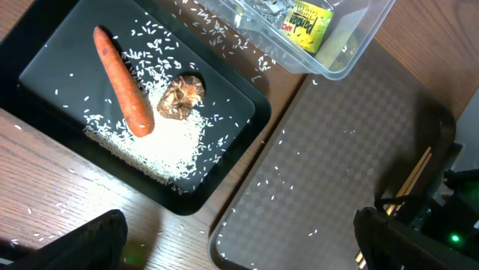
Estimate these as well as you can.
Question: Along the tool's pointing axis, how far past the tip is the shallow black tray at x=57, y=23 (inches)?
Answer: Around 9.1 in forward.

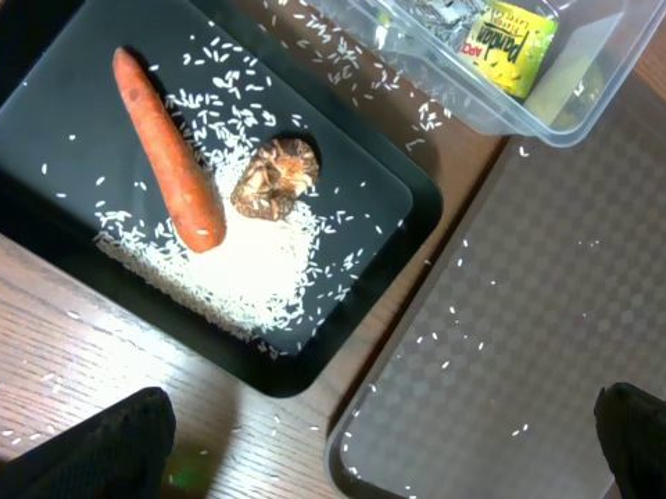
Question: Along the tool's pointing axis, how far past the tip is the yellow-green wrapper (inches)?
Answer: Around 11.4 in forward.

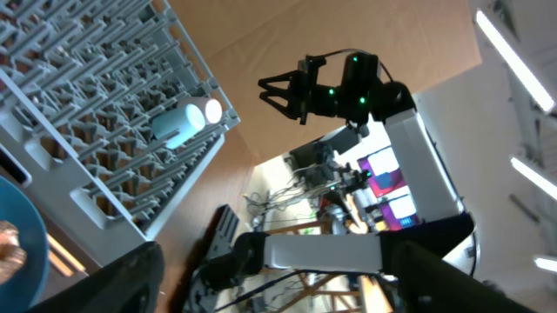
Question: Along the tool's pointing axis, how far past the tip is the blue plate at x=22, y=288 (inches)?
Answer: Around 4.9 in forward.

